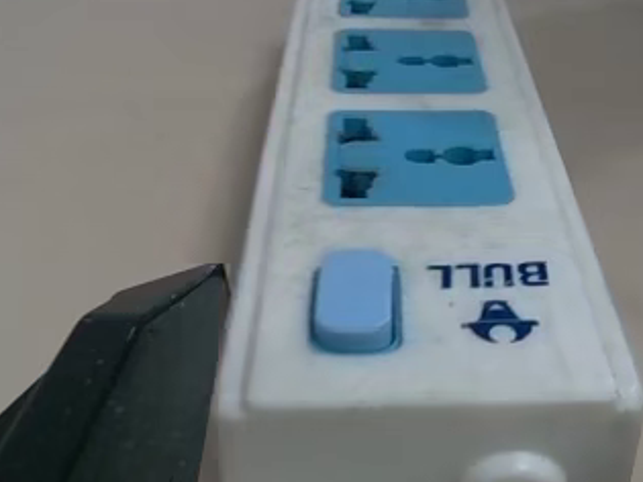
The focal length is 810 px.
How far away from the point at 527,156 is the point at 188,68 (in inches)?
5.41

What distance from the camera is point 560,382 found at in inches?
4.05

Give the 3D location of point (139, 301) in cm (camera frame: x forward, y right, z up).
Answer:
(8.9, -1.9, -0.6)

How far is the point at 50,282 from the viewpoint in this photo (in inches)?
6.88

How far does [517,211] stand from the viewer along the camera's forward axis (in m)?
0.132

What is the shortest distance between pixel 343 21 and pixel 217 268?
4.35 inches

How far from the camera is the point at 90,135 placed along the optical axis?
222 millimetres

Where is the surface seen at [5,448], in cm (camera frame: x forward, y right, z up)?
(6.7, -2.5, -1.7)

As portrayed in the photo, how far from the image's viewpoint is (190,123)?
0.739 ft

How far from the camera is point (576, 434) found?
4.09 inches

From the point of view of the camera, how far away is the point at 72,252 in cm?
18.3

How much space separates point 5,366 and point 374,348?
8.1 cm

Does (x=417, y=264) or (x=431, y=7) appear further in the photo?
(x=431, y=7)

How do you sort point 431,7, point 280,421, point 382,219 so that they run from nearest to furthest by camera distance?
1. point 280,421
2. point 382,219
3. point 431,7

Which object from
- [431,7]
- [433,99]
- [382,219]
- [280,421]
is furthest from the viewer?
[431,7]

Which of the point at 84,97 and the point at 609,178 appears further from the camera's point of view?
the point at 84,97

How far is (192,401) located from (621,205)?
0.431ft

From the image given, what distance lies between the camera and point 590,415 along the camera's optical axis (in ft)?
0.335

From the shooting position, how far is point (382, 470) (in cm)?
11.0

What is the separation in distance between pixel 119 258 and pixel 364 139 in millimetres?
62

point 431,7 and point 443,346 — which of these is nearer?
point 443,346

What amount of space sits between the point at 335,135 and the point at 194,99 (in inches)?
3.65

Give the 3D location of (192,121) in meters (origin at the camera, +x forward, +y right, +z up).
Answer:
(0.226, -0.035, 0.033)
